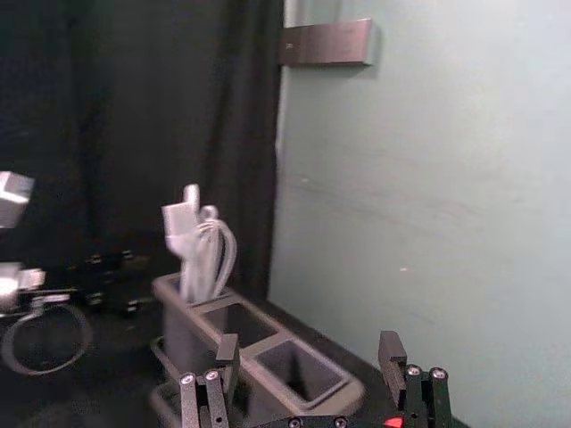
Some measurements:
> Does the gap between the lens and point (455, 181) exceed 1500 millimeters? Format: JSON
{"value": false}
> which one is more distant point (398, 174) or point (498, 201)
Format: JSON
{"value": "point (398, 174)"}
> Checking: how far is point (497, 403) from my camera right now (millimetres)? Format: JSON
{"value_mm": 696}
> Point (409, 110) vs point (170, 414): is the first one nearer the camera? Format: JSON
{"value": false}
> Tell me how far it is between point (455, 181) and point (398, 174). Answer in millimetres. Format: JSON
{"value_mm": 122}
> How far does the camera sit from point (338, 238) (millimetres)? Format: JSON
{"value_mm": 911}
